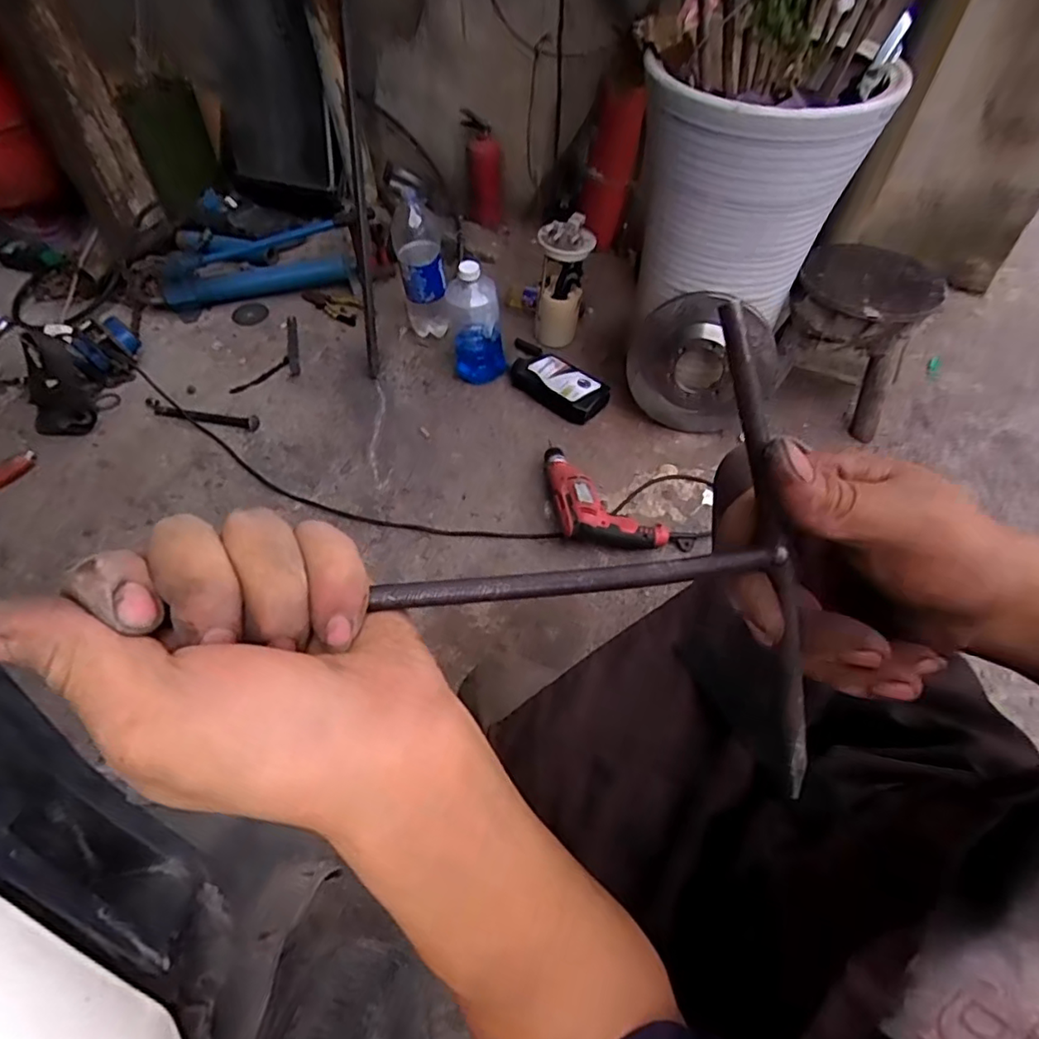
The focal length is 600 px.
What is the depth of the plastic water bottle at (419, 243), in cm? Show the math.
Endpoints: (406, 172), (426, 338)
Physical size ≈ 37.4 cm
Size in pixels = √((426 − 406)² + (338 − 172)²) = 167 px
Depth = focal length × physical size ÷ size in pixels = 600 × 37.4 ÷ 167 = 134.4 cm
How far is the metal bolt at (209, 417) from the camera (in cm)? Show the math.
Endpoints: (147, 406), (259, 425)
Physical size ≈ 24.4 cm
Size in pixels = √((259 − 147)² + (425 − 406)²) = 114 px
Depth = focal length × physical size ÷ size in pixels = 600 × 24.4 ÷ 114 = 128.4 cm
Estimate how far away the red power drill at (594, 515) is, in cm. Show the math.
Endpoints: (543, 456), (665, 545)
Physical size ≈ 28.0 cm
Size in pixels = √((665 − 543)² + (545 − 456)²) = 151 px
Depth = focal length × physical size ÷ size in pixels = 600 × 28.0 ÷ 151 = 111.3 cm
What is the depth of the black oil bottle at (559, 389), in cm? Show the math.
Endpoints: (516, 359), (601, 411)
Physical size ≈ 21.9 cm
Size in pixels = √((601 − 516)² + (411 − 359)²) = 100 px
Depth = focal length × physical size ÷ size in pixels = 600 × 21.9 ÷ 100 = 131.4 cm
